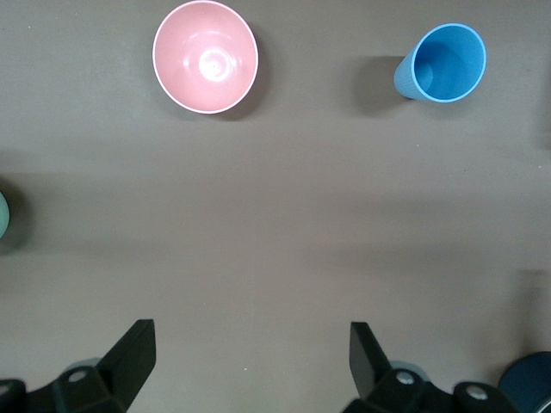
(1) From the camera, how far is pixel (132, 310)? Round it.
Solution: about 22 inches
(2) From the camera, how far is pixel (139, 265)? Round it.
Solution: about 22 inches
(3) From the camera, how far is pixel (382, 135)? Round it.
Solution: about 19 inches
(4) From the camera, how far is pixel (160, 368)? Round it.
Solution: about 23 inches
